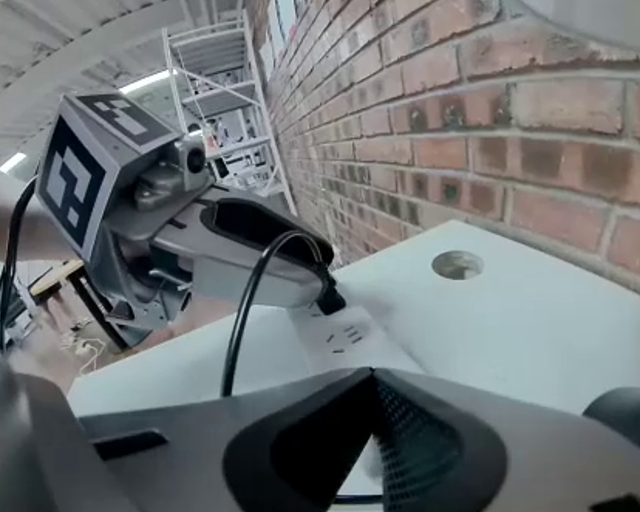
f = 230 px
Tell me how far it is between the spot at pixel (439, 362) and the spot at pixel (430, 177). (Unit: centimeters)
30 cm
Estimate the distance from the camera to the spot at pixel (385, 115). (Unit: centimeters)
38 cm
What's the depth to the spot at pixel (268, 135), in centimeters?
161 cm
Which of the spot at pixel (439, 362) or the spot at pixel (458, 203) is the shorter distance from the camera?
the spot at pixel (439, 362)
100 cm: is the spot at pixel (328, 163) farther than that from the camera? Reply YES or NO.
NO
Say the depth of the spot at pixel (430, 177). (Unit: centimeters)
34 cm
